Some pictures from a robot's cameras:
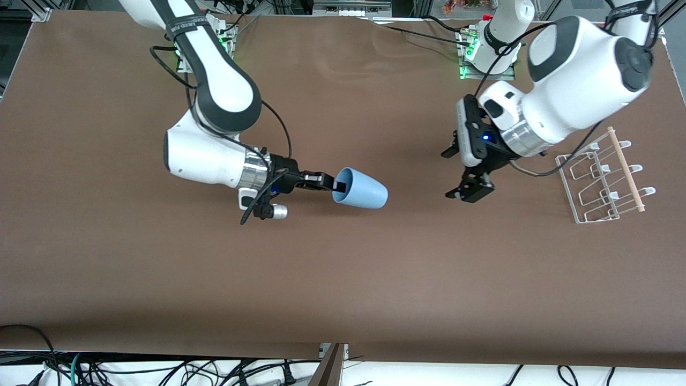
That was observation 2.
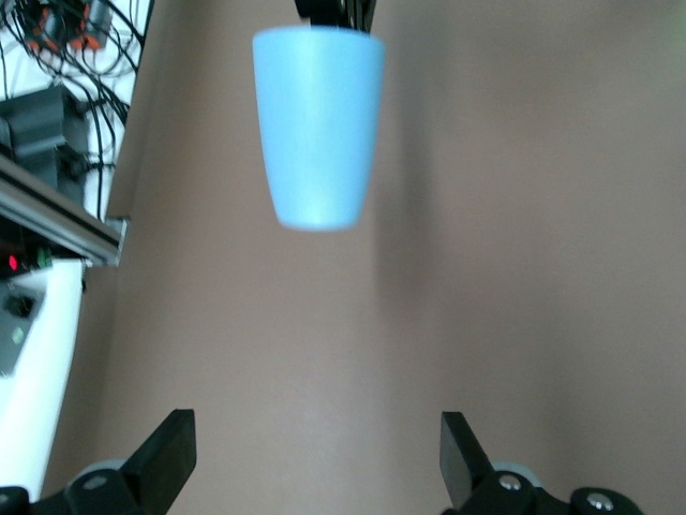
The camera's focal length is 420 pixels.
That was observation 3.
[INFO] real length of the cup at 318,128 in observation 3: 127 mm
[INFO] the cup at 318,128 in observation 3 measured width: 81 mm
